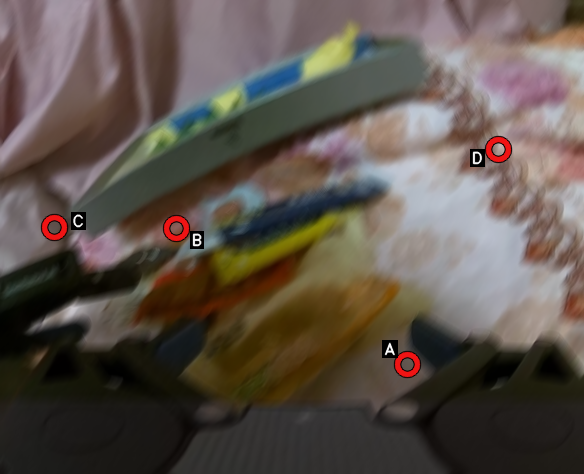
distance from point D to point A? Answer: The Euclidean distance from point D to point A measures 20.0 cm.
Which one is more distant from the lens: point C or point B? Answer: Checking point C against point B, the farther from the camera turns out to be point C.
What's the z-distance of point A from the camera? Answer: The distance from the camera to point A is 16.1 cm.
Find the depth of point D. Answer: Point D is at a depth of 22.8 cm.
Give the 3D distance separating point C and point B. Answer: The estimated distance from point B to point C is 25.8 cm.
